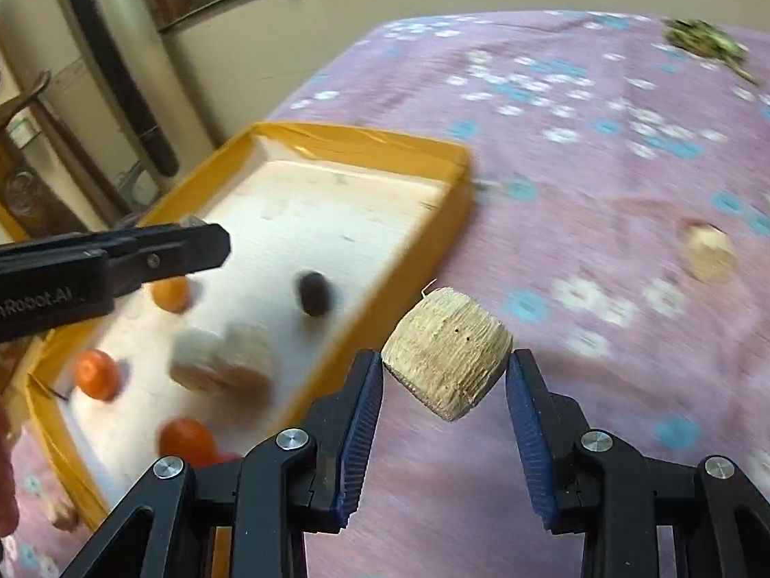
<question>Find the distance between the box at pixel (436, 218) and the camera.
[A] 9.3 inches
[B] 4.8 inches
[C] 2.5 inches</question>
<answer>A</answer>
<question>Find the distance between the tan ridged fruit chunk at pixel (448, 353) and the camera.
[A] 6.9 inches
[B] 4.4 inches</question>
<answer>B</answer>
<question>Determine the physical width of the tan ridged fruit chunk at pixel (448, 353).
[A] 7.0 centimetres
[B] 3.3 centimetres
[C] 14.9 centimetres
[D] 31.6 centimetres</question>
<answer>B</answer>
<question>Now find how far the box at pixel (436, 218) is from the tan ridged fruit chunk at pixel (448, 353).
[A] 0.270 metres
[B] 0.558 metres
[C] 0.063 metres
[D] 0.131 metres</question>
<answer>D</answer>
